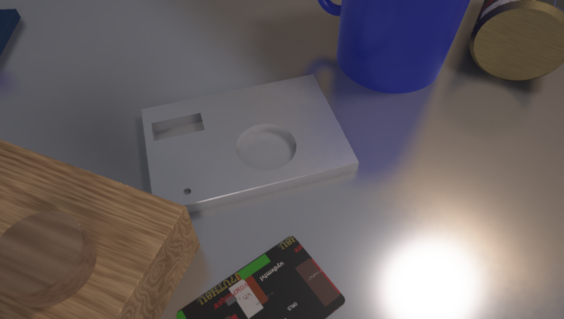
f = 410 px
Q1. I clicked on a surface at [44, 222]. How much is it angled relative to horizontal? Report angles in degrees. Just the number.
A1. 0

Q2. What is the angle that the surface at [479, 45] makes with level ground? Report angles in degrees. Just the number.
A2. 90

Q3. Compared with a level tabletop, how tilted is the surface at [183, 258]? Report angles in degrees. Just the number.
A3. 90

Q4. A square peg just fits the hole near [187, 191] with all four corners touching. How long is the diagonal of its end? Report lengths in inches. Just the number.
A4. 0.2

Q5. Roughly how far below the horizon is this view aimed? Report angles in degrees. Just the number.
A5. 53

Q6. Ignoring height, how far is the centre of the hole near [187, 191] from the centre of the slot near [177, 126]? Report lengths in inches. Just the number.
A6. 2.4

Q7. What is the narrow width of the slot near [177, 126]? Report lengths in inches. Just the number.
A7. 0.7

